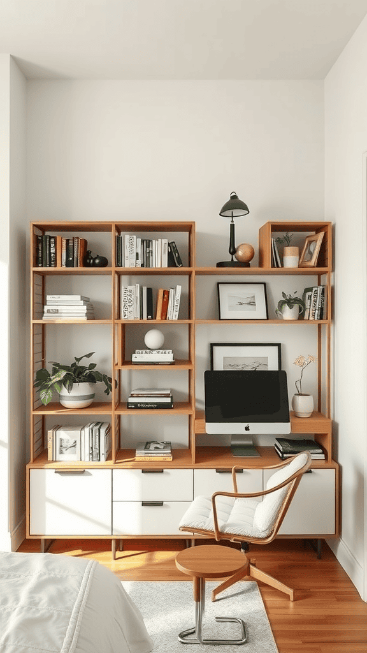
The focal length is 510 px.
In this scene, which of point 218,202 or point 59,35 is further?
point 218,202

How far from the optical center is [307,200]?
11.8 ft

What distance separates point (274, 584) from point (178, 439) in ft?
3.83

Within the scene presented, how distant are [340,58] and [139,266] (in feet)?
6.00

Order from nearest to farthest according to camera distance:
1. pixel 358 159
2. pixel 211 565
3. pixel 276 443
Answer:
pixel 211 565 < pixel 358 159 < pixel 276 443

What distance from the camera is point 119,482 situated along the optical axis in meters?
3.22

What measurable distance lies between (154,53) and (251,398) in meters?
2.26

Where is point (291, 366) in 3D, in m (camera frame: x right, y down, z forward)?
(0.77, 0.29, 3.61)

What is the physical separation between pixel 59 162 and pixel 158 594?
9.30ft

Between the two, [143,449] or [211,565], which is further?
[143,449]

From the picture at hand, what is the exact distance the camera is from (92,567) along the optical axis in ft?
5.97

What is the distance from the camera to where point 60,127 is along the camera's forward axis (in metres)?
3.59

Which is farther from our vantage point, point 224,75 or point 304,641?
point 224,75

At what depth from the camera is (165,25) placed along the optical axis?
287 cm

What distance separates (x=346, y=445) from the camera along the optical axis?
3.16 meters

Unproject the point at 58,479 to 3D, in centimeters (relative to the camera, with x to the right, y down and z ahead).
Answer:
(-79, 96, 321)

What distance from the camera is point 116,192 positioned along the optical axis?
3586 mm

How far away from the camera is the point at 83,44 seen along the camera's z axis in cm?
309

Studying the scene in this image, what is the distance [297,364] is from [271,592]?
4.55 ft

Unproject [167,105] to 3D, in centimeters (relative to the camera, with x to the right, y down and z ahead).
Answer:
(-11, -155, 357)

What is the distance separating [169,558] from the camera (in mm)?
3240

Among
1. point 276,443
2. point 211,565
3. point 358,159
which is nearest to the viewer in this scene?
point 211,565

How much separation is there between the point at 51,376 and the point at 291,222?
1.83 m
